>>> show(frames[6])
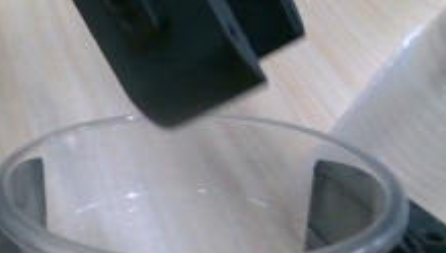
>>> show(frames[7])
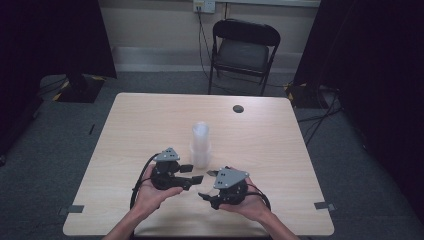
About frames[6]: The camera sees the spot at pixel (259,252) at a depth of 15.2 cm.
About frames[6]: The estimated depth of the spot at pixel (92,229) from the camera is 13.2 cm.
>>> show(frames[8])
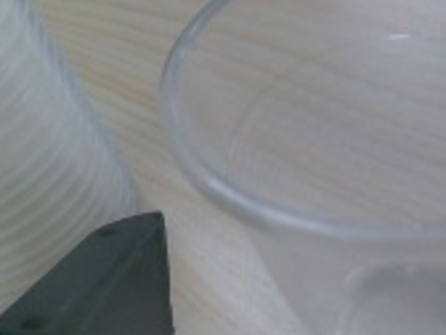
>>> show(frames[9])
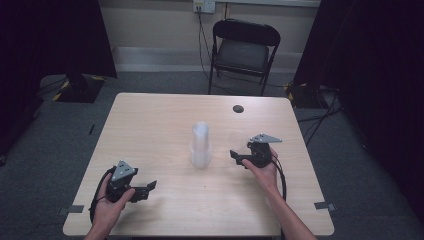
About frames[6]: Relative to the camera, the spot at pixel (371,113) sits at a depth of 18.8 cm.
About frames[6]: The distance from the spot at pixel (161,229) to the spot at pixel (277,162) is 5.1 cm.
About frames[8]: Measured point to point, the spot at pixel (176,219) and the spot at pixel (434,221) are 8.5 cm apart.
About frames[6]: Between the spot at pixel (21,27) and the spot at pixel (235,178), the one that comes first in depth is the spot at pixel (235,178).
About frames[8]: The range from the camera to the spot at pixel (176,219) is 19.9 cm.
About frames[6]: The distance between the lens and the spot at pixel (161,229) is 15.4 cm.
